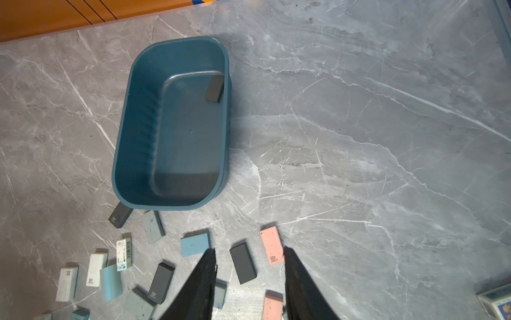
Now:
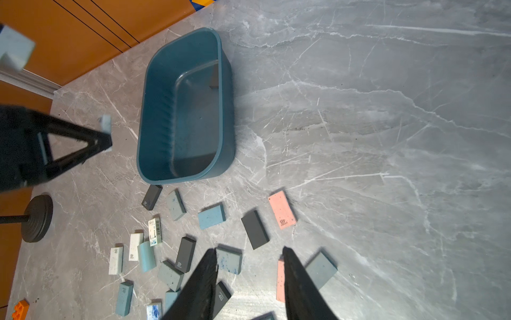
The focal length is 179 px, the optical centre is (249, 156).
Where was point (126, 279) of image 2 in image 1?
[80, 307]
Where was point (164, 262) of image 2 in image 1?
[134, 290]
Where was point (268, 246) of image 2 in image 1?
[254, 280]
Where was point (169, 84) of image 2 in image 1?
[156, 84]
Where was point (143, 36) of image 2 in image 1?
[122, 13]
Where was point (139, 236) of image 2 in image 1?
[102, 257]
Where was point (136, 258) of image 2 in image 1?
[96, 284]
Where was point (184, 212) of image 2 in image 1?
[162, 235]
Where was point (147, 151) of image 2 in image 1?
[125, 163]
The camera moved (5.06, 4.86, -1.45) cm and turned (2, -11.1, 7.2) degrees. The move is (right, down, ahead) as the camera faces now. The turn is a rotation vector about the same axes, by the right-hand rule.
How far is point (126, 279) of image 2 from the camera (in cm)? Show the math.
In image 1: (80, 307)
Lens distortion: small, but non-square pixels can throw off triangulation
Depth ≈ 33.8 cm
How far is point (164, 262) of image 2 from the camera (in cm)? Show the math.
In image 1: (134, 290)
Lens distortion: small, but non-square pixels can throw off triangulation
Depth ≈ 30.5 cm
